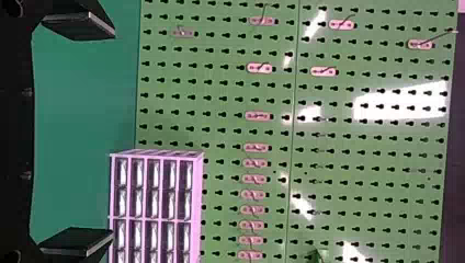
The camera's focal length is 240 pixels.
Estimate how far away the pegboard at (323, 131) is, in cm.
76.0
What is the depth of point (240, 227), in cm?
75.6
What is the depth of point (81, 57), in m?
0.47
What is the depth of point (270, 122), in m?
0.75
